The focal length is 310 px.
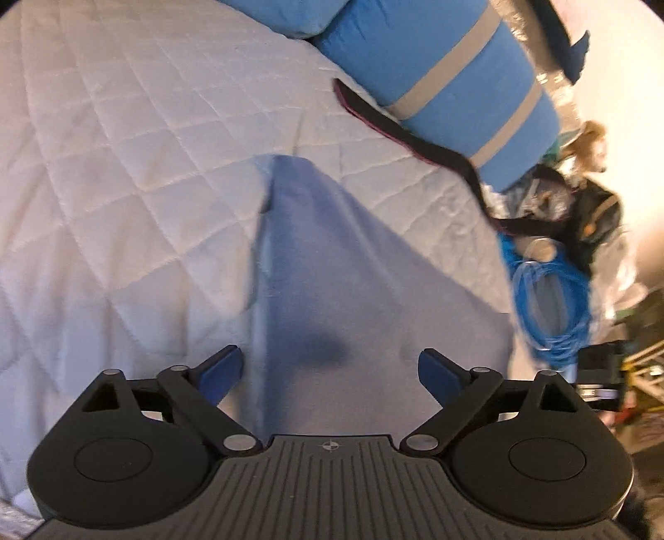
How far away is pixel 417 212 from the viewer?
37.7cm

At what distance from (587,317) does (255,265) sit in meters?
0.805

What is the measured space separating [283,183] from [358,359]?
0.404ft

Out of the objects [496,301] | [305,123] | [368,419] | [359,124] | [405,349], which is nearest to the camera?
[368,419]

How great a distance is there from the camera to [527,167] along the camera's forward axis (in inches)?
23.61

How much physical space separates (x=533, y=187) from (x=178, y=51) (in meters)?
0.761

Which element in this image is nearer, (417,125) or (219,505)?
(219,505)

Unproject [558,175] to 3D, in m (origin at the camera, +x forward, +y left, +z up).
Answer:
(0.586, -0.571, 0.259)

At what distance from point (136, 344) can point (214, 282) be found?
0.051m

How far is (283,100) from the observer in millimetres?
246

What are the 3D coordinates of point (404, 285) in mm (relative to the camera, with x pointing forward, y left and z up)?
(217, -53, -5)

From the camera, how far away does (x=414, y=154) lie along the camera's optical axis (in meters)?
0.460

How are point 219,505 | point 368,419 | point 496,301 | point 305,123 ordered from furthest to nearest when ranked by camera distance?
point 496,301 > point 305,123 > point 368,419 > point 219,505

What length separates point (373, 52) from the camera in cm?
37.3

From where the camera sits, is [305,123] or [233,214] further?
[305,123]

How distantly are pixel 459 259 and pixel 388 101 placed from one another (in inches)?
11.12

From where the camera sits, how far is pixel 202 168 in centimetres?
16.7

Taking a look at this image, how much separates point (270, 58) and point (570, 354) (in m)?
0.814

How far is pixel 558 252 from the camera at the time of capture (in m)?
0.637

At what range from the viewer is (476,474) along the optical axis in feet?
0.149

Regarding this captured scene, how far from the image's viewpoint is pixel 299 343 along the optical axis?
155 millimetres

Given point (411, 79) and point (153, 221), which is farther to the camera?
point (411, 79)

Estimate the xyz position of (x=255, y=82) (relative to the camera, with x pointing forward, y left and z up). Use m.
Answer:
(0.234, 0.068, 0.179)
